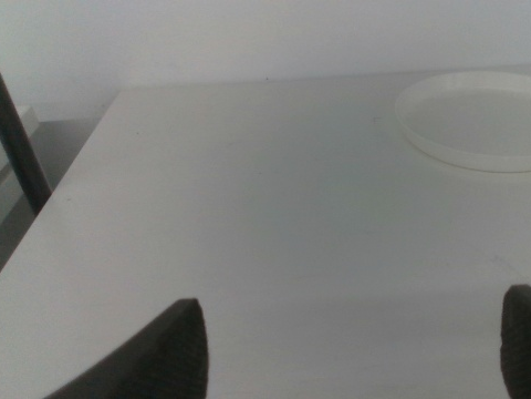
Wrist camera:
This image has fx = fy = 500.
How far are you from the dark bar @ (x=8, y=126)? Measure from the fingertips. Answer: Approximately 37.7 centimeters
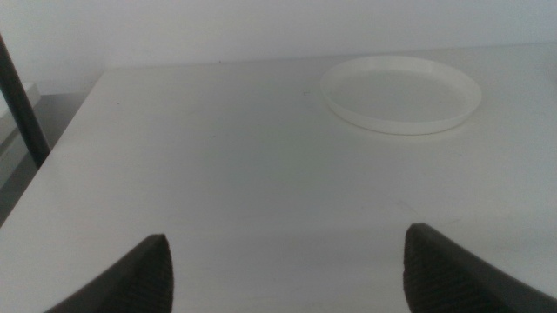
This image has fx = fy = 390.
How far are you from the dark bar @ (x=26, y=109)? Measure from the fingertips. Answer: Approximately 37.9 centimeters
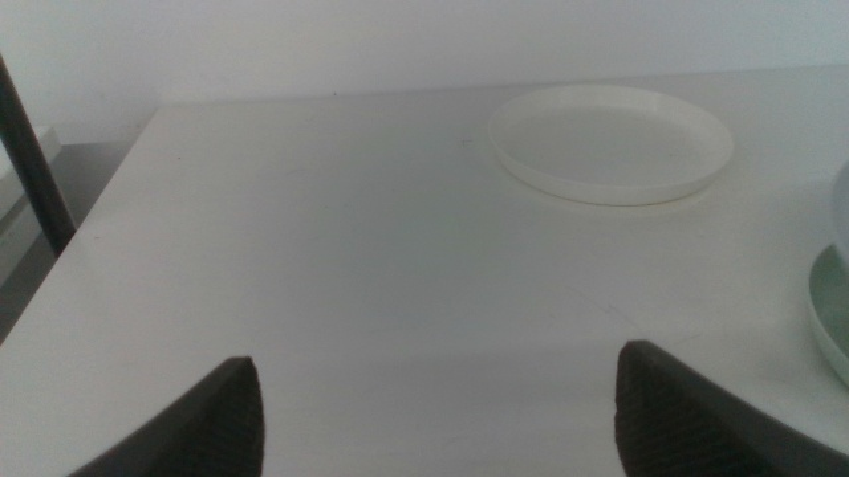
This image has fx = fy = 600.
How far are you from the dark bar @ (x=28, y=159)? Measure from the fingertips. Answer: Approximately 37.7 centimeters
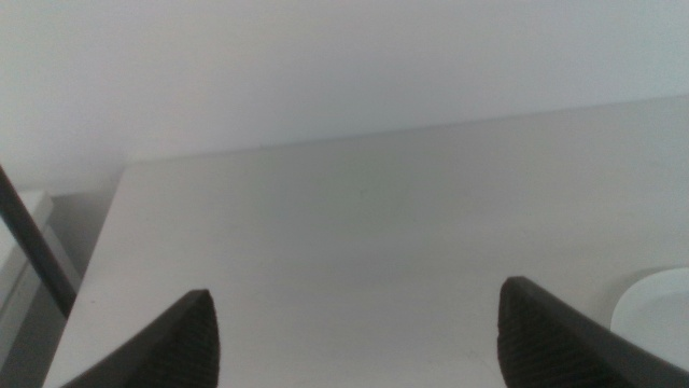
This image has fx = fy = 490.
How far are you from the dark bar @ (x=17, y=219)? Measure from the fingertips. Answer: Approximately 38.9 centimeters
